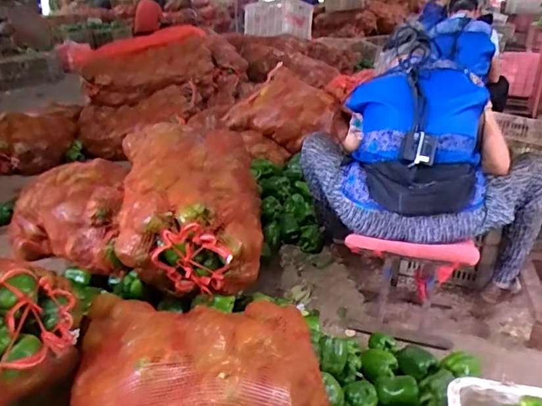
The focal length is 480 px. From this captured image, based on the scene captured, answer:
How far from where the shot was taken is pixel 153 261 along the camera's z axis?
1426mm

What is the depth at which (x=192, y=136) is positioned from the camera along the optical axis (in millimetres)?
1792

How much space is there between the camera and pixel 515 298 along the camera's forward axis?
1605 mm

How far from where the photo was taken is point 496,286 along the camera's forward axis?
5.281 ft

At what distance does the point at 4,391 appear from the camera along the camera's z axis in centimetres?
99.7

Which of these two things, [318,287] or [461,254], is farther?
[318,287]

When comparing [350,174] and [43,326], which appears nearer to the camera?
[43,326]

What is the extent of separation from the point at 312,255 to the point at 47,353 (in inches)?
46.39

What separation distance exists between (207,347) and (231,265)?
47.8 cm

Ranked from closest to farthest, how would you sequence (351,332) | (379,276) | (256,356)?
(256,356) → (351,332) → (379,276)

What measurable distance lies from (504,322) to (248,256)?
0.865 m

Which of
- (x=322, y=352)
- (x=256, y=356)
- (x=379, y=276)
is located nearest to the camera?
(x=256, y=356)

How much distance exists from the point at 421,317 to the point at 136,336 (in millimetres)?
983

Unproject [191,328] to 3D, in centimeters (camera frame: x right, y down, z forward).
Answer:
(-15.8, 24.9, 96.0)

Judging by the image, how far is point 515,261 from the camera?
1.580m

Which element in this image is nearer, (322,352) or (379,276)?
(322,352)

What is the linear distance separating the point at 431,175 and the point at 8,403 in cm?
119.5

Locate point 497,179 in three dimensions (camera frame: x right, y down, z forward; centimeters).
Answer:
(70.4, -7.5, 149.8)

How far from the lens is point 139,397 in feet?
2.699

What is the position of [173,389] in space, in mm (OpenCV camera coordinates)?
(-164, 313, 815)

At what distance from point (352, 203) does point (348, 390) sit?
1.595 feet

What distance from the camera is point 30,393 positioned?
1064 mm

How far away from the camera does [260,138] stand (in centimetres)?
254.6
